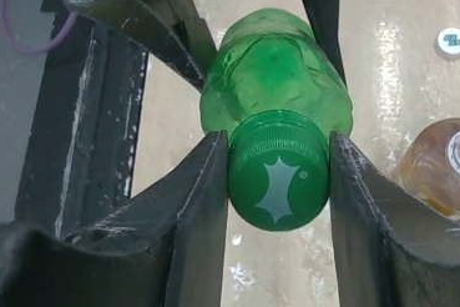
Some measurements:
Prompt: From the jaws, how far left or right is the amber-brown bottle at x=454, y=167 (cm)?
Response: 10.3 centimeters right

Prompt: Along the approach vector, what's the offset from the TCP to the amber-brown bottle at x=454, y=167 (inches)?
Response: 2.7 inches

